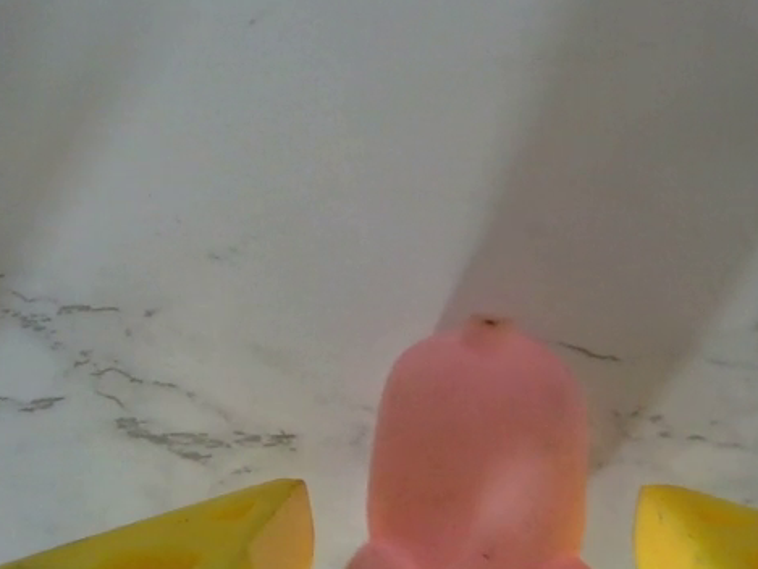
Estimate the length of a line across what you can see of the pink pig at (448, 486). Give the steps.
Real size ≈ 3.0 cm
Opposite edges: (367, 495), (587, 472)
Size in the image = √((587 - 367)² + (495 - 472)²) = 221 px
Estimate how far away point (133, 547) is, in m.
0.071
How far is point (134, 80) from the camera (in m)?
0.100
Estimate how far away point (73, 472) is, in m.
0.106
